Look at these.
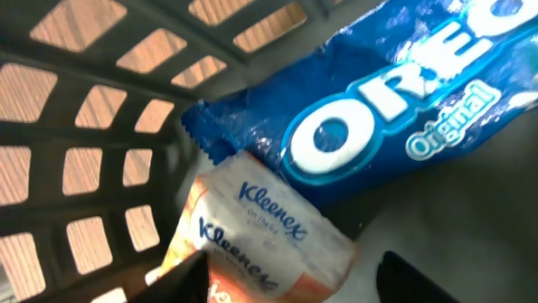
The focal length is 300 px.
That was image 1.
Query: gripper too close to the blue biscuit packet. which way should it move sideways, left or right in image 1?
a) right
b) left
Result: b
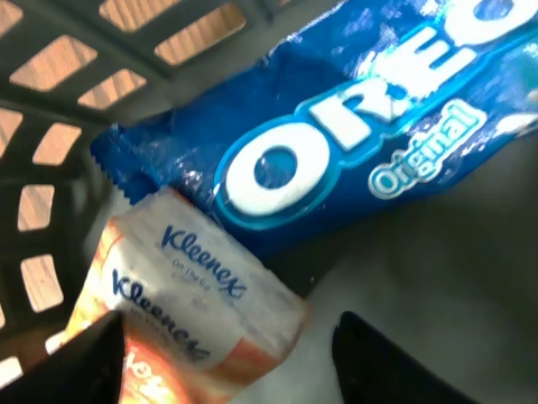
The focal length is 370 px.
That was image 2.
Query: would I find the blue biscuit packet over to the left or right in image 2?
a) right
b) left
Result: a
